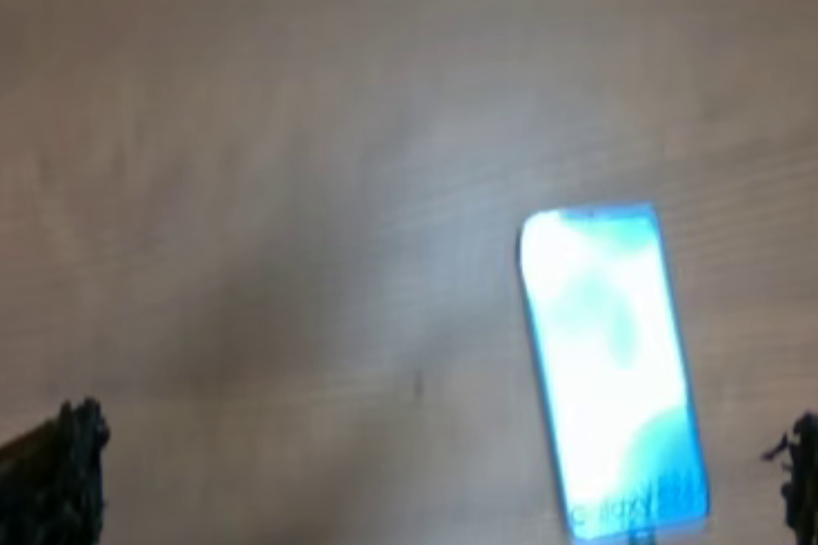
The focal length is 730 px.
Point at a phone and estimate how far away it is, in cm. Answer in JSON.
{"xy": [625, 446], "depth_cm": 36.4}
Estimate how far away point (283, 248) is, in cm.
36.7
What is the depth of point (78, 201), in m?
0.36
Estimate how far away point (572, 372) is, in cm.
36.6
